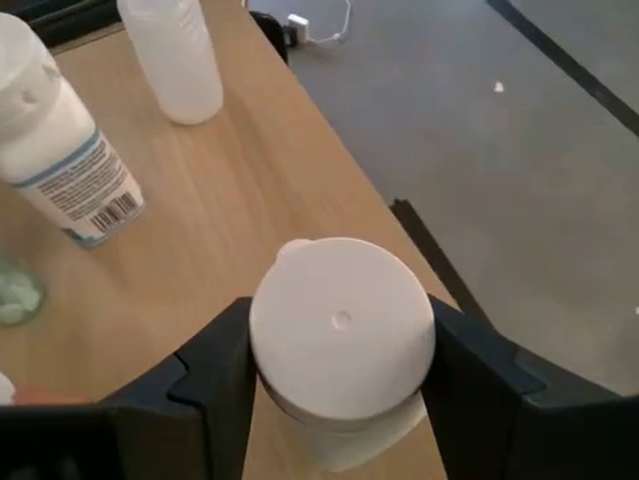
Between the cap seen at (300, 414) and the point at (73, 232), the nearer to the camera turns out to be the cap seen at (300, 414).
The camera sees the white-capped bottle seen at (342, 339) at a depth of 8 centimetres.
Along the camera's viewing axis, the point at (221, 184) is 20 centimetres out.
